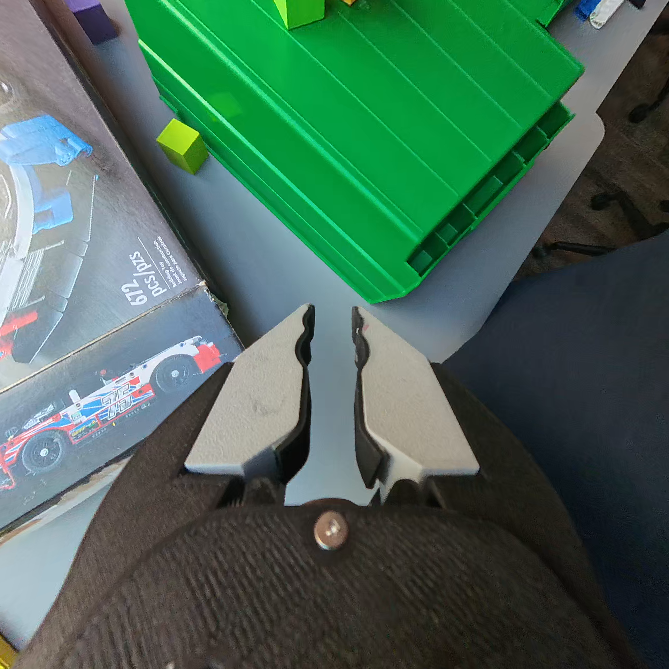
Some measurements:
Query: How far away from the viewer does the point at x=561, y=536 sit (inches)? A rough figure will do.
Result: 2 in.
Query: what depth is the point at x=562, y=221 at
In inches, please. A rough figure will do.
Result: 47 in.
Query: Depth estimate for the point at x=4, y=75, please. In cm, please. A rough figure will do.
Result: 18 cm.
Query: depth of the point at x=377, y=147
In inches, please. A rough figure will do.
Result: 7 in.
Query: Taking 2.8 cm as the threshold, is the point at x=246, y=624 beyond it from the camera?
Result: Yes.
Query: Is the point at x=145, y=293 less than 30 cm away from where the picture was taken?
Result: Yes.
